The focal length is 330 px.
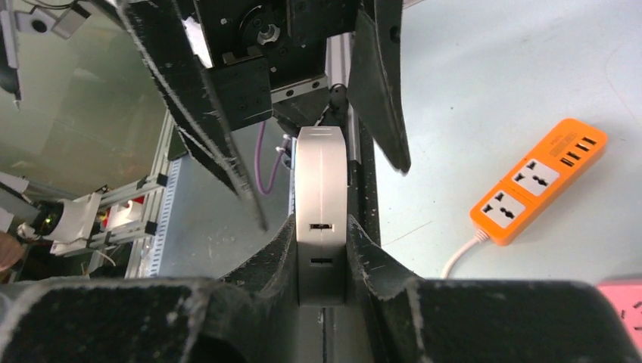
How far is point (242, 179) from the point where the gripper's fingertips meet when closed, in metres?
0.05

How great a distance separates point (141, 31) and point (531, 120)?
0.44 metres

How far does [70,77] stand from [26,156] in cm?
43.9

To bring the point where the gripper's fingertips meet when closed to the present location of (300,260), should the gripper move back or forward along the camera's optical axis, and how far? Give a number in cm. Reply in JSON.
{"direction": "back", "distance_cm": 5.9}

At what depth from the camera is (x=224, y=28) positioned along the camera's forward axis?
174 mm

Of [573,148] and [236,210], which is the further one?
[236,210]

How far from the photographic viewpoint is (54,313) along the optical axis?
0.03m

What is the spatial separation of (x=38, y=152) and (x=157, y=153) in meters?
1.09

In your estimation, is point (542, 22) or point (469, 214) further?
point (542, 22)

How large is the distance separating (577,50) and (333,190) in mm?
485

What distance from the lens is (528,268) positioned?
35.7 centimetres

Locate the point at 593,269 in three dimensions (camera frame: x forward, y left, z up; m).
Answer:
(0.328, -0.275, -0.089)

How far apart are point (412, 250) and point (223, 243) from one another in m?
0.36

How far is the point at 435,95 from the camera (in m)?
0.50

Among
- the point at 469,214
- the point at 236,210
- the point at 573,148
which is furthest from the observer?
the point at 236,210

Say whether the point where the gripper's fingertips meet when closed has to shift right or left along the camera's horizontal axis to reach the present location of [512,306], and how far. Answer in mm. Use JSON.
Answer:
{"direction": "right", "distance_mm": 20}

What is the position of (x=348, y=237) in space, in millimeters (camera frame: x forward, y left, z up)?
(111, -8, -19)

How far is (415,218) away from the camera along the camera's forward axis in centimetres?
44.5

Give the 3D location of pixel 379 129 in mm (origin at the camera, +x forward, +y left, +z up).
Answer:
(206, -35, 34)

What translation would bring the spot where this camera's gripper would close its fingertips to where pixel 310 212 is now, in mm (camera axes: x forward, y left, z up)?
(-47, 4, 8)

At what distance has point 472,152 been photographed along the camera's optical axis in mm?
438

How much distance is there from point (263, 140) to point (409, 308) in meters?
0.66

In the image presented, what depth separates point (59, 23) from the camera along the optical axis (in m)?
0.65

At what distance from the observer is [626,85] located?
1.228ft

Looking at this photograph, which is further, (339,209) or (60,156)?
(60,156)

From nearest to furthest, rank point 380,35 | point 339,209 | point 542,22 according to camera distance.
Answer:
1. point 339,209
2. point 380,35
3. point 542,22

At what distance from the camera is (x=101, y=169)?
1.69 metres
